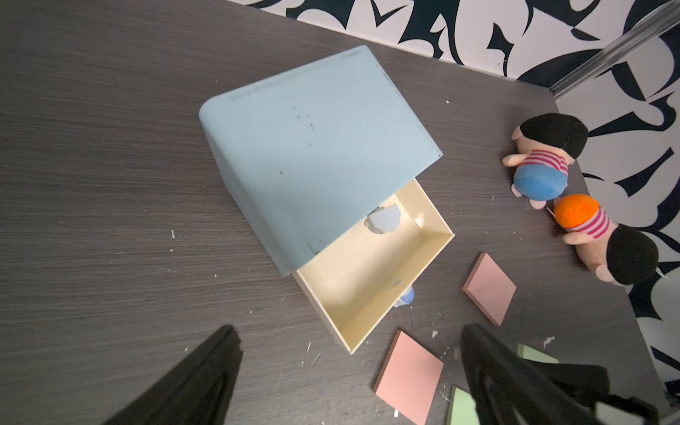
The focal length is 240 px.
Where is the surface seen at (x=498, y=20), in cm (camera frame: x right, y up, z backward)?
(33.3, 37.6, -51.9)

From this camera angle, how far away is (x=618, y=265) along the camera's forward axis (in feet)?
1.454

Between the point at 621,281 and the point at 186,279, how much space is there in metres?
0.721

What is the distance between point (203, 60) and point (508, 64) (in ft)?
2.332

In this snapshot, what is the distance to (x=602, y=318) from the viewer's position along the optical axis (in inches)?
18.65

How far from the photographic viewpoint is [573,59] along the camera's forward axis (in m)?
0.641

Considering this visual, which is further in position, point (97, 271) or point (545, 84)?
point (545, 84)

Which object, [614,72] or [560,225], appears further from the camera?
[614,72]

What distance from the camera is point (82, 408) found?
0.713 ft

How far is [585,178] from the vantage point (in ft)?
2.214

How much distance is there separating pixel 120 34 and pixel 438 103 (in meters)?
0.545

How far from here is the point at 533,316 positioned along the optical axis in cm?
42.0

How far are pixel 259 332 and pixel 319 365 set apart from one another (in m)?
0.082

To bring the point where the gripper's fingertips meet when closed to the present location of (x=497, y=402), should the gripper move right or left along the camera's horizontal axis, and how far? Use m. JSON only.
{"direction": "right", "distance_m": 0.050}

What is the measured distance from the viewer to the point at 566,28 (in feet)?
1.820

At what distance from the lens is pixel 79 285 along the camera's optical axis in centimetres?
24.2

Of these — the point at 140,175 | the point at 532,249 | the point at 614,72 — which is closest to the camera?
the point at 140,175

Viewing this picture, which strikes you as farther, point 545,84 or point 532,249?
point 545,84

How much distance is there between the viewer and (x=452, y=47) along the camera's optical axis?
56.2cm

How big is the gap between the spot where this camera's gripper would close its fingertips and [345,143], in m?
0.139

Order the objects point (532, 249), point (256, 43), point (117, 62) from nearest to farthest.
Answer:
point (117, 62)
point (256, 43)
point (532, 249)

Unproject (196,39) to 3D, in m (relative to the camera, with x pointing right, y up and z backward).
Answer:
(-0.233, 0.239, -0.368)

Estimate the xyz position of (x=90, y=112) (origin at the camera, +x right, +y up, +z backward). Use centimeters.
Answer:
(-31.4, 10.5, -29.1)

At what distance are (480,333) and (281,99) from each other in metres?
0.186

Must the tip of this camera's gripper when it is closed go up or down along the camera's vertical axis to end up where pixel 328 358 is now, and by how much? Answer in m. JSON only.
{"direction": "down", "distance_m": 0.130}

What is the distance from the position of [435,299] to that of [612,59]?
2.585 ft

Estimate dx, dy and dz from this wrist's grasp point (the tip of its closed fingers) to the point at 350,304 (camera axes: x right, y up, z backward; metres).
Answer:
(0.006, -0.074, -0.220)
